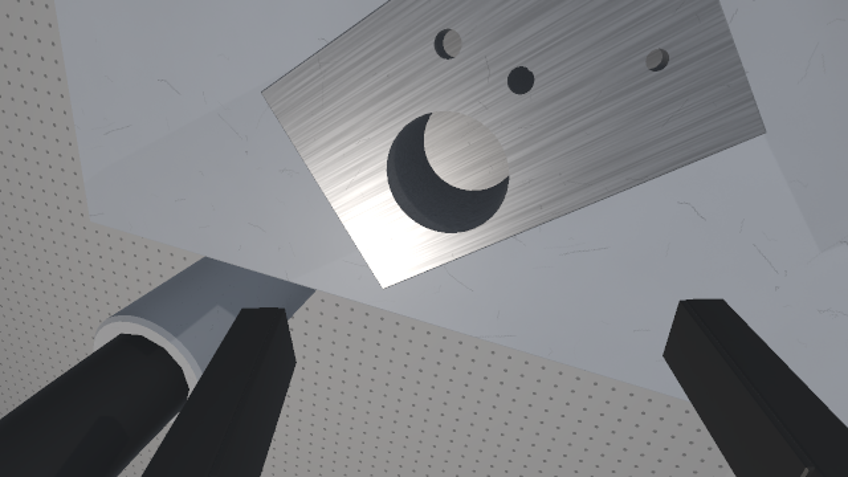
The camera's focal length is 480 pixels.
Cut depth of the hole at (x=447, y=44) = 1.2 cm
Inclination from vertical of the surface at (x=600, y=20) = 90 deg
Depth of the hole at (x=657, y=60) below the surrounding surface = 1.0 cm
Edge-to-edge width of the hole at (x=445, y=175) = 4.0 cm
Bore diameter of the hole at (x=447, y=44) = 0.8 cm
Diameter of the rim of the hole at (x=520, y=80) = 0.8 cm
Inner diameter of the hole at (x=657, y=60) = 0.6 cm
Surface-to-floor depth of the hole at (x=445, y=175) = 4.7 cm
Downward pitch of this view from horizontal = 62 deg
